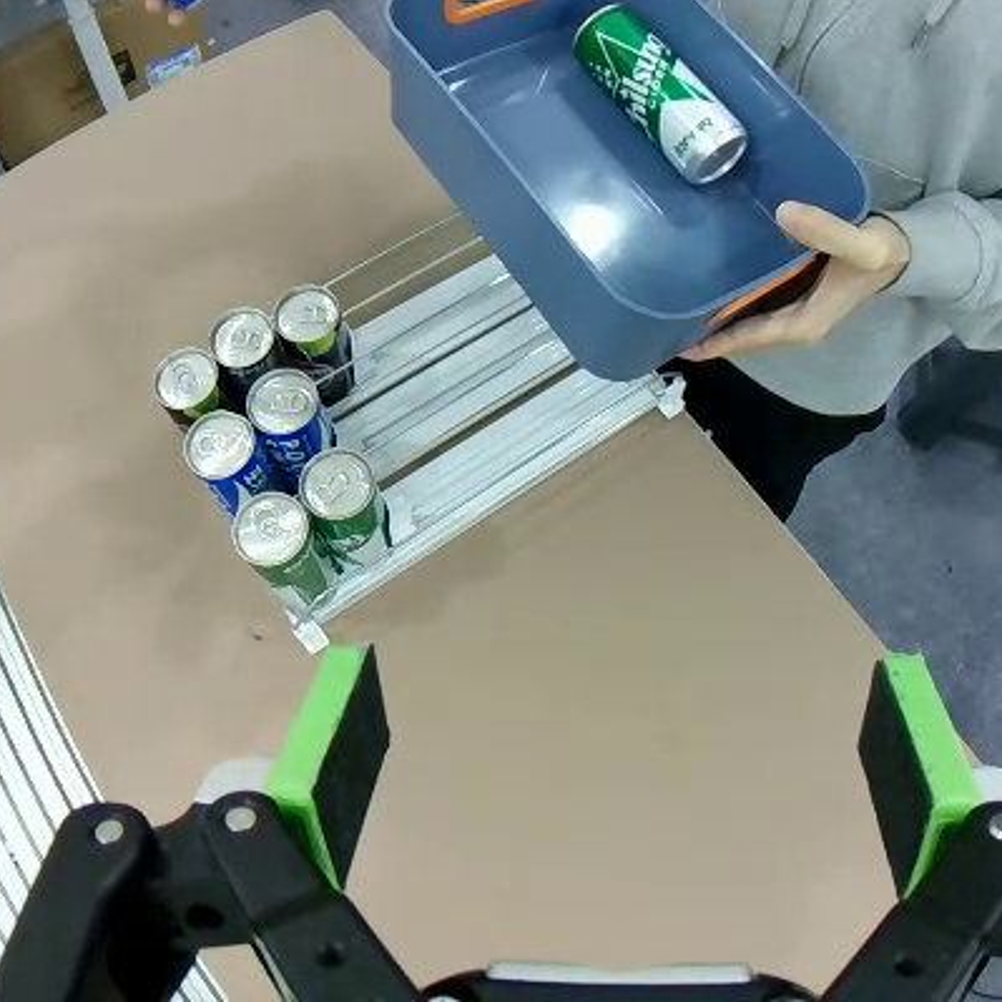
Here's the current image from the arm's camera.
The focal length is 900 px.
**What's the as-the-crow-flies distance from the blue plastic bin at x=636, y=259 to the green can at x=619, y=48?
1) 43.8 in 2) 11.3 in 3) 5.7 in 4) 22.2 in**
3) 5.7 in

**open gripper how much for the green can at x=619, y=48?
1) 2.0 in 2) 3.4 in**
1) 2.0 in

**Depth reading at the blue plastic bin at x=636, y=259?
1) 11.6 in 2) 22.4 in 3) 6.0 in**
2) 22.4 in

